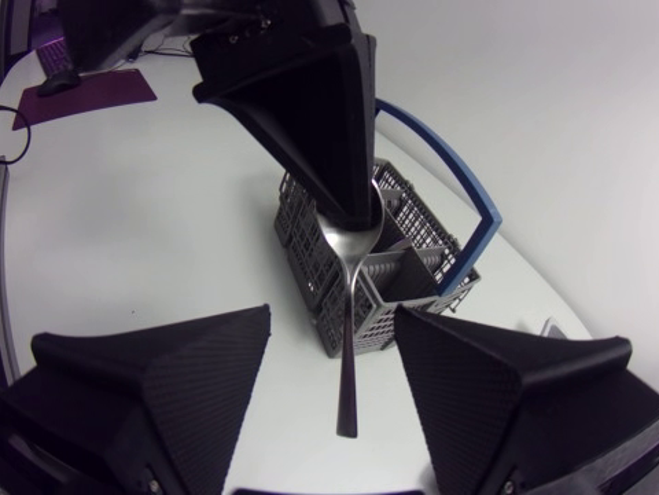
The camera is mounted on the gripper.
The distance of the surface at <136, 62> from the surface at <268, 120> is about 92.6cm.
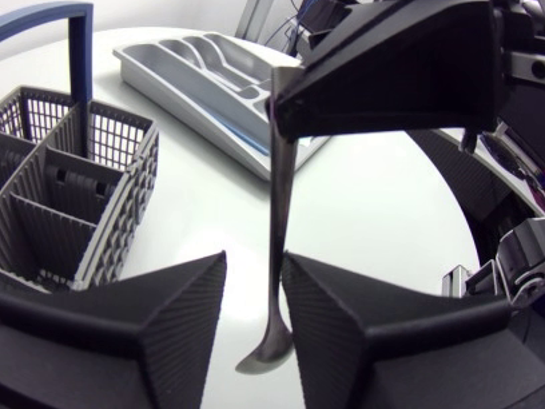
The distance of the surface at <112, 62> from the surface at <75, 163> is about 41.9cm.
